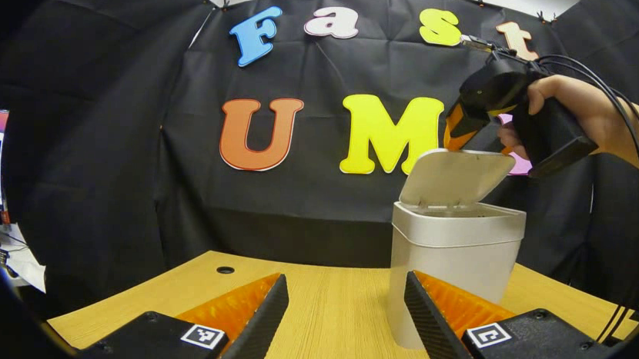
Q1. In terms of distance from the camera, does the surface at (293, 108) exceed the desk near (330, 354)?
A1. Yes

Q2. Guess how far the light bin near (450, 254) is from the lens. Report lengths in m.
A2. 0.259m

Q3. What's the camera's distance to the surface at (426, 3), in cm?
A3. 74.6cm

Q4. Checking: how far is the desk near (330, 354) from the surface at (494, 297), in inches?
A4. 10.7in

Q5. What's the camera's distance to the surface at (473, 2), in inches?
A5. 27.7in

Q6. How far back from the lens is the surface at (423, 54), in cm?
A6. 75.0cm

